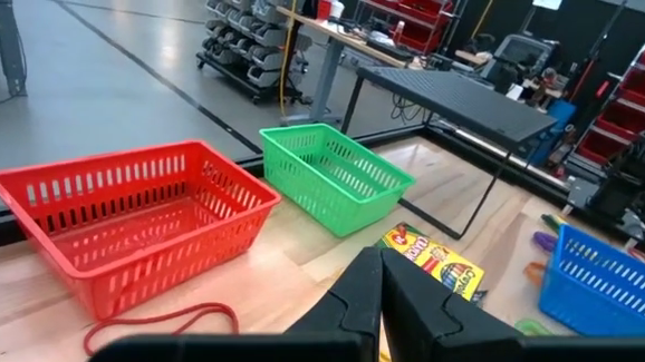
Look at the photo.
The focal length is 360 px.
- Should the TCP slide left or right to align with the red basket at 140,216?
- left
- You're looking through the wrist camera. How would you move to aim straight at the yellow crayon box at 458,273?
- 9.3 cm right, then 12.2 cm down
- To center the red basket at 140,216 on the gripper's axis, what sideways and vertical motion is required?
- 18.8 cm left, then 5.9 cm down
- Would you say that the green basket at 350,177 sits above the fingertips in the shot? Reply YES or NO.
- YES
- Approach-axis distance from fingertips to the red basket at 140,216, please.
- approximately 18.6 cm
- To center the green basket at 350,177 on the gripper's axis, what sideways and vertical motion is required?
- 0.7 cm left, then 7.0 cm down
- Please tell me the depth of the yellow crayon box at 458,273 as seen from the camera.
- approximately 34.0 cm
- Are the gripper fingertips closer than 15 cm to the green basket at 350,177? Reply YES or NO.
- NO
